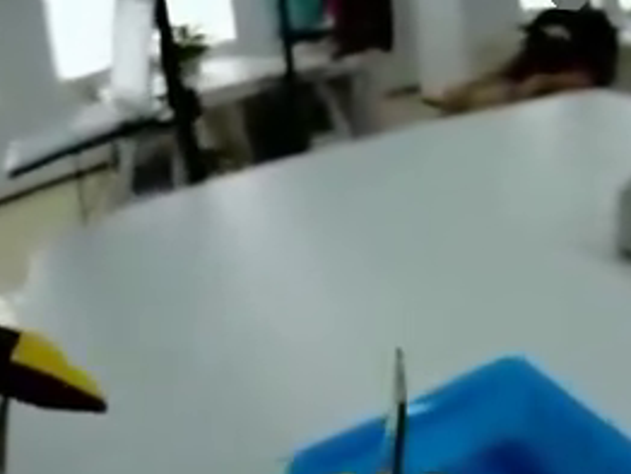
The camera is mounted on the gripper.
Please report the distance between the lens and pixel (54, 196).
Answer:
Looks like 3712 mm.
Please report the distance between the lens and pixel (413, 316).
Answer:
Looks like 365 mm.
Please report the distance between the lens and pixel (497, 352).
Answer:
Looks like 311 mm.
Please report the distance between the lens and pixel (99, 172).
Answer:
Looks like 3737 mm.
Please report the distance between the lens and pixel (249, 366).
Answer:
Looks like 342 mm.
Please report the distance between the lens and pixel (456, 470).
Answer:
Looks like 230 mm.
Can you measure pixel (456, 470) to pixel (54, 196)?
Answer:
That's roughly 4129 mm.
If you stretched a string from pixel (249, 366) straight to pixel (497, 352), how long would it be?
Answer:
I get 167 mm.
